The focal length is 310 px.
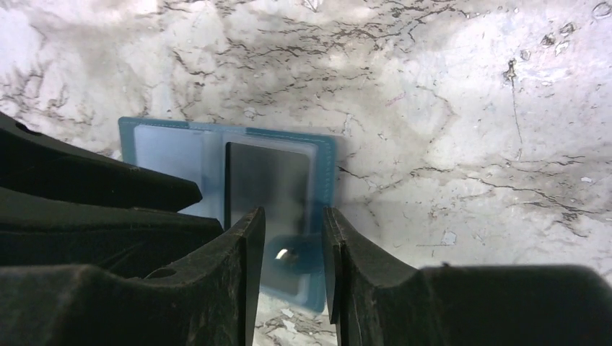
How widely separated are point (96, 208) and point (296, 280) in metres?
0.12

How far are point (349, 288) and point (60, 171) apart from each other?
0.443 ft

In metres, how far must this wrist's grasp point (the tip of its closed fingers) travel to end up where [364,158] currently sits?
0.05

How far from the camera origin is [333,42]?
15.8cm

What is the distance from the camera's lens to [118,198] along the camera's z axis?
152 mm

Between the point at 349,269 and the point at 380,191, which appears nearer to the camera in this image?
the point at 349,269

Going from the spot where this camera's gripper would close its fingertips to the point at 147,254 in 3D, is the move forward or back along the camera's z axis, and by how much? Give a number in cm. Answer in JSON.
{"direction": "back", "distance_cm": 2.2}

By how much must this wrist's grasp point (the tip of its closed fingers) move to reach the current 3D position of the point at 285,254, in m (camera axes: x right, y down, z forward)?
(-0.007, 0.029, 0.039)

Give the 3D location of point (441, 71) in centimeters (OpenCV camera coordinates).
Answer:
(6.2, -4.9, 14.5)

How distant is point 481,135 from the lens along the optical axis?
0.478 ft

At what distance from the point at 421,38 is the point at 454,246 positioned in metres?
0.10

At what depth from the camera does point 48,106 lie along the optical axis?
0.24 meters

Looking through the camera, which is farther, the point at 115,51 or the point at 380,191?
the point at 115,51

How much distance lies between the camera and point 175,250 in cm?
13.4

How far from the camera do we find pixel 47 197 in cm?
13.5

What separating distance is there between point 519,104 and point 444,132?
33 mm

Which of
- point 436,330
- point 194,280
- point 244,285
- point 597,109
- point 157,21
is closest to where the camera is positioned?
point 436,330

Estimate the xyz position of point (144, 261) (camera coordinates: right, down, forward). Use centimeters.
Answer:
(-6.7, 3.5, 12.7)

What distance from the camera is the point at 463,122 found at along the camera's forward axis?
147 mm

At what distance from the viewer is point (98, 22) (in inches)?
8.13

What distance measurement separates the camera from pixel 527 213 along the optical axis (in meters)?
0.15

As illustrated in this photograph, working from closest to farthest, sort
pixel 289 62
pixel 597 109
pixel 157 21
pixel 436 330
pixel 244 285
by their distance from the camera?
pixel 436 330 → pixel 244 285 → pixel 597 109 → pixel 289 62 → pixel 157 21

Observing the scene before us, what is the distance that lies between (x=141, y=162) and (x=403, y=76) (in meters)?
0.18

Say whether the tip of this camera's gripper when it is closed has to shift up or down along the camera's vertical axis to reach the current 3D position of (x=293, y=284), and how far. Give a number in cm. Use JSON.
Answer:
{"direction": "down", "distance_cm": 4.9}

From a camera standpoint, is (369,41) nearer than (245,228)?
No

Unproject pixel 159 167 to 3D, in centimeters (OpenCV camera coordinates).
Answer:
(-10.2, -0.5, 21.2)
